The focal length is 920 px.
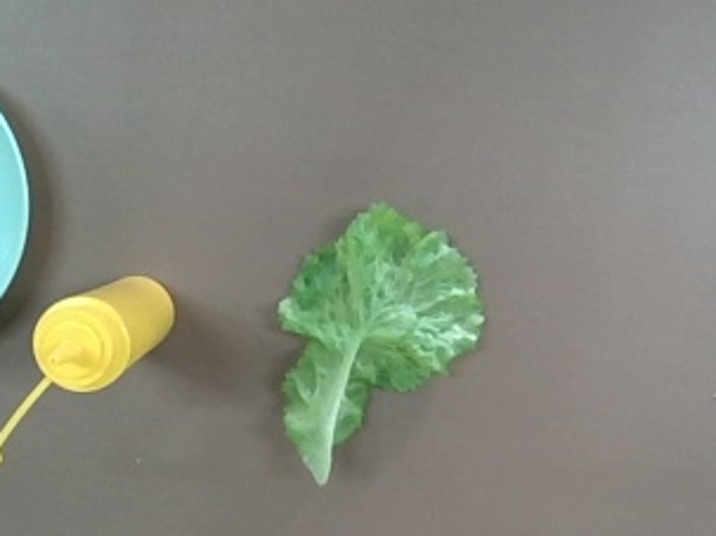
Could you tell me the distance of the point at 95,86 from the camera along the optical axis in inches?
22.74

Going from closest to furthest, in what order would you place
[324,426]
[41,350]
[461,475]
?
[41,350] < [324,426] < [461,475]

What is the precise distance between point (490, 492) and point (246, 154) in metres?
0.27

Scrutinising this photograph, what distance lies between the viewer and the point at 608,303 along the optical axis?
23.18 inches

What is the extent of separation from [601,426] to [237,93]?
317 mm

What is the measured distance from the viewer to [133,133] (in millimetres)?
580

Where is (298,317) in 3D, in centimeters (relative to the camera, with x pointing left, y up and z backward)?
(3.7, -3.1, -57.4)

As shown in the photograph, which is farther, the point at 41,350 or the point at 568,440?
the point at 568,440

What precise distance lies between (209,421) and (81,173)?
0.587 ft

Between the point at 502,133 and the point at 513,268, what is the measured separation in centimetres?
8.6

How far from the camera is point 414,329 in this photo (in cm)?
57.1

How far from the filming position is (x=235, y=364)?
1.942ft

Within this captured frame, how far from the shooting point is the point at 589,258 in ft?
1.93

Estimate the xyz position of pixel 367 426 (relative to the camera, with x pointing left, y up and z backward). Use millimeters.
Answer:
(-6, -104, -595)

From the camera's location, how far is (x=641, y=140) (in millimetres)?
581

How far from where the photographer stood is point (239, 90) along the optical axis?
0.58 m

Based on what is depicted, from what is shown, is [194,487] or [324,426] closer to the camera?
[324,426]

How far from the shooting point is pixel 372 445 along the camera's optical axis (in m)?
0.60

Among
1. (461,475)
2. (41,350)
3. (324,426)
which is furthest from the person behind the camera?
(461,475)

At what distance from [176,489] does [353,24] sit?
32.1 cm

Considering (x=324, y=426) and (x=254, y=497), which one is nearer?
(x=324, y=426)

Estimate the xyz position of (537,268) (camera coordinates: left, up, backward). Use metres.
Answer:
(-0.115, 0.000, -0.587)

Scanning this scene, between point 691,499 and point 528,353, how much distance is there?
0.15m
